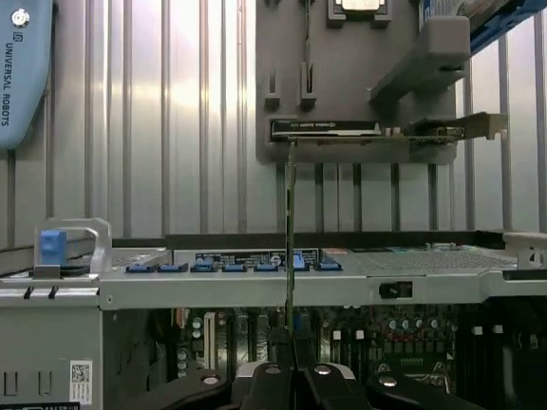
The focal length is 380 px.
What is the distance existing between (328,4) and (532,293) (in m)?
0.314

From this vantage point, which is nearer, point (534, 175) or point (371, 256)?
point (371, 256)

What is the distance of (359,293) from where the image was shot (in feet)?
0.718

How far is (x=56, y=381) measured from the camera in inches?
8.56

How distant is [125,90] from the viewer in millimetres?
384

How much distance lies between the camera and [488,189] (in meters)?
0.394

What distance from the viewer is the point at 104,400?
0.731ft

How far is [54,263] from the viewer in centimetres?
22.1

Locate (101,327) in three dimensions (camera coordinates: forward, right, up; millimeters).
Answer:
(219, -102, -73)

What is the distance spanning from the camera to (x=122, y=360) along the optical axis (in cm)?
25.1

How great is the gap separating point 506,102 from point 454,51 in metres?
0.198

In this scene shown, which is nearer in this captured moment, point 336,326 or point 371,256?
point 371,256

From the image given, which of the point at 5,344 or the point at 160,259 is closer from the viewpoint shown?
the point at 5,344

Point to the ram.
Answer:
[292, 244]

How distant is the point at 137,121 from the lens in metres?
0.383

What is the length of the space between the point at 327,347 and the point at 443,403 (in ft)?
0.949

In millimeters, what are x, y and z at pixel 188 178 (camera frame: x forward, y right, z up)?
(384, -87, 27)

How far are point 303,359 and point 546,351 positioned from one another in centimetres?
30.3

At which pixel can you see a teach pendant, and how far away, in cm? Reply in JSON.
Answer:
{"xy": [5, 55], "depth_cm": 34.8}
